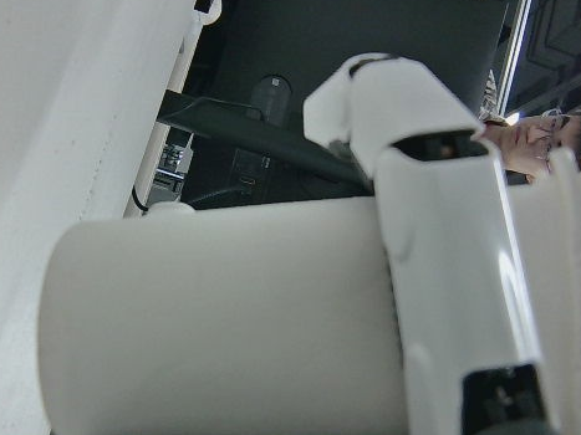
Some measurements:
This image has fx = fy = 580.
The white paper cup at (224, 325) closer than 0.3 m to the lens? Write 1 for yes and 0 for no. 1
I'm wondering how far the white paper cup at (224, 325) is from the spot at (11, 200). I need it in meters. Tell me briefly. 0.111 m
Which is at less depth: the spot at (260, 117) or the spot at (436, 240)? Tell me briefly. the spot at (436, 240)
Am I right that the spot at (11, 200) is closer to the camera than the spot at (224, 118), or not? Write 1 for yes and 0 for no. 1
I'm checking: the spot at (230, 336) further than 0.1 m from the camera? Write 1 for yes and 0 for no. 1
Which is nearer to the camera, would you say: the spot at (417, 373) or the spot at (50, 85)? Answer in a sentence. The nearer one is the spot at (417, 373).
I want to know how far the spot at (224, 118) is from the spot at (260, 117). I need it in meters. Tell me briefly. 0.101 m or so.
